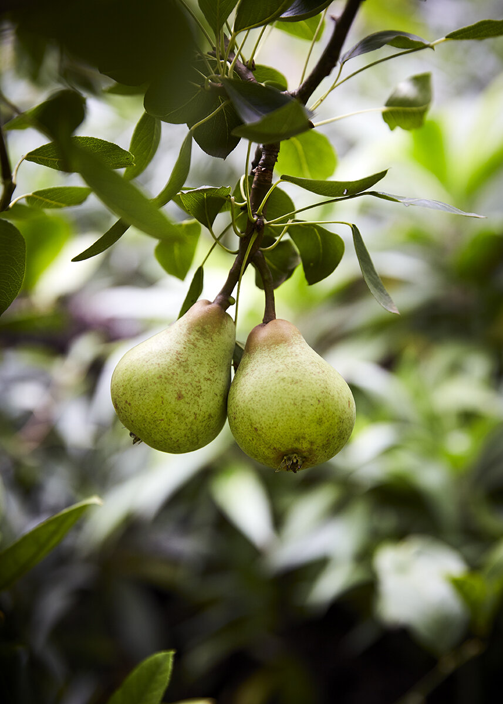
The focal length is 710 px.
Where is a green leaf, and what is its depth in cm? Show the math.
Location: (421, 203)
Edges: (361, 193), (484, 216)
Size in the image = √((484 − 361)² + (216 − 193)²) = 125 px
True size ≈ 6.6 cm
Distance = focal length × true size / size in the image = 710 × 6.6 / 125 = 37.5 cm
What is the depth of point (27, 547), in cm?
47.5
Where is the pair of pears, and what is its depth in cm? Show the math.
Location: (255, 400)
Edges: (115, 370), (354, 412)
Size in the image = √((354 − 115)² + (412 − 370)²) = 243 px
True size ≈ 12.5 cm
Distance = focal length × true size / size in the image = 710 × 12.5 / 243 = 36.5 cm
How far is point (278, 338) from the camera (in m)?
0.39
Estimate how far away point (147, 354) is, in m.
0.37
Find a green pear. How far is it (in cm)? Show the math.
Location: (178, 381)
Edges: (146, 443), (219, 306)
Size in the image = √((219 − 146)² + (443 − 306)²) = 155 px
True size ≈ 8.1 cm
Distance = focal length × true size / size in the image = 710 × 8.1 / 155 = 37.1 cm
